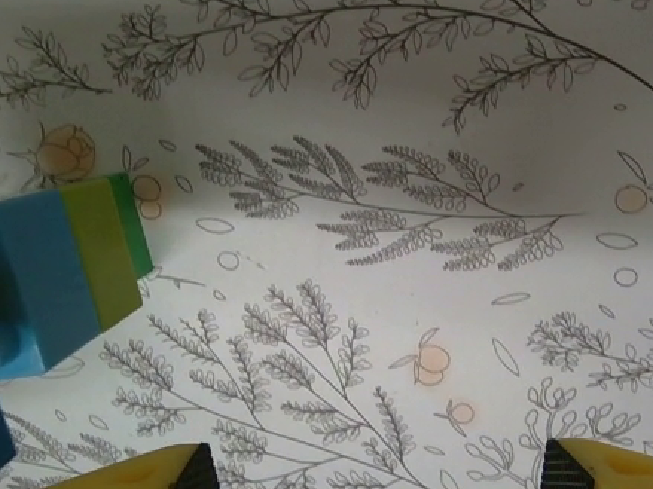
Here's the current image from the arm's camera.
camera range to the spot at (394, 296): 174 millimeters
the spot at (314, 131) distance from viewpoint: 166 millimeters
the spot at (628, 399) camera range: 169 millimeters
shallower of the spot at (8, 97) and the spot at (649, 122): the spot at (649, 122)
the spot at (183, 406) depth: 194 millimeters
lens-to-spot at (121, 55) distance: 170 millimeters
